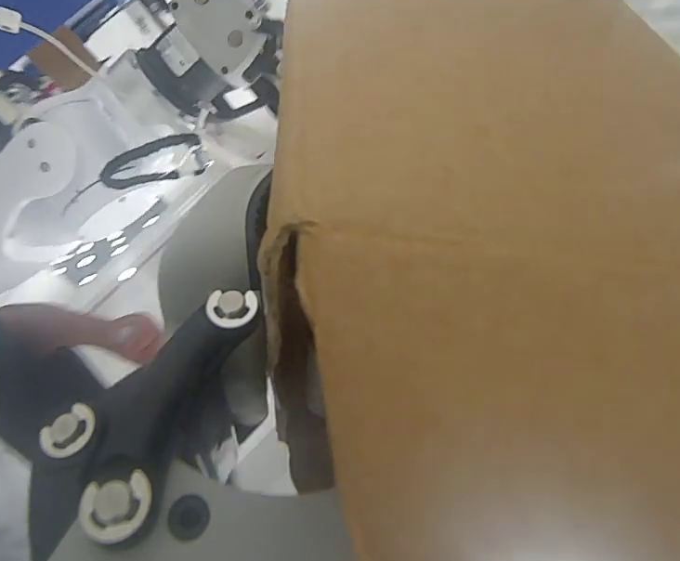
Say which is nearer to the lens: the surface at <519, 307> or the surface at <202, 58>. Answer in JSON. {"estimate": "surface at <519, 307>"}
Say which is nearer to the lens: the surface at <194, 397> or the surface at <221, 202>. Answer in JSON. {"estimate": "surface at <194, 397>"}
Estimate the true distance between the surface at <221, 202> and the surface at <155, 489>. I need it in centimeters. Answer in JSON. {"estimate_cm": 6.6}
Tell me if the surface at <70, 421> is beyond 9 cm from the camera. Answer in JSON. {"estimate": false}
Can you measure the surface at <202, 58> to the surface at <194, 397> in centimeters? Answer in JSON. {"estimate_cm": 26.4}
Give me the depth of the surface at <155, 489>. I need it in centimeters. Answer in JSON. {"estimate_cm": 6.4}
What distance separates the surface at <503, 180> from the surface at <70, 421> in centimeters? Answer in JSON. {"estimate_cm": 8.4}
